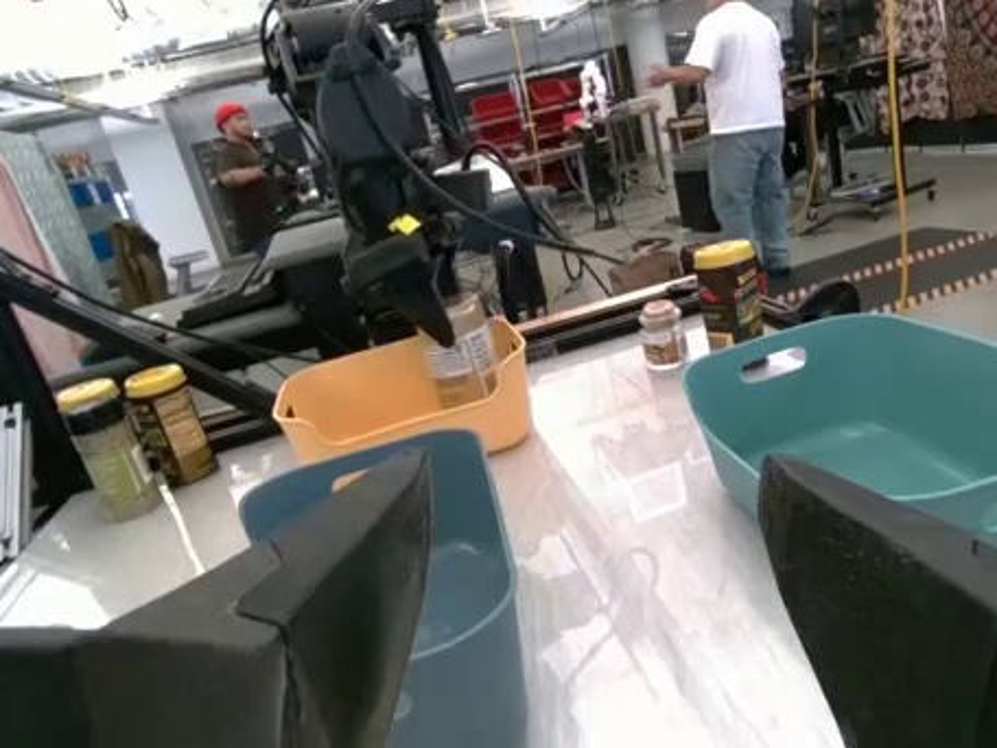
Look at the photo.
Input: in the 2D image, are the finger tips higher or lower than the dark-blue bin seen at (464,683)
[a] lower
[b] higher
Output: b
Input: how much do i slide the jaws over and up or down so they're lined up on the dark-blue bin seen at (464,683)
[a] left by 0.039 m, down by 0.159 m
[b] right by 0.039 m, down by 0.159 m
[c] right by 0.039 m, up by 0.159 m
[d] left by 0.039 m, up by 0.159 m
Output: a
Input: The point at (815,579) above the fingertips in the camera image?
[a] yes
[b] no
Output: b
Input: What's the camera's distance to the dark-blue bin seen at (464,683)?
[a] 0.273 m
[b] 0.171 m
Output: a
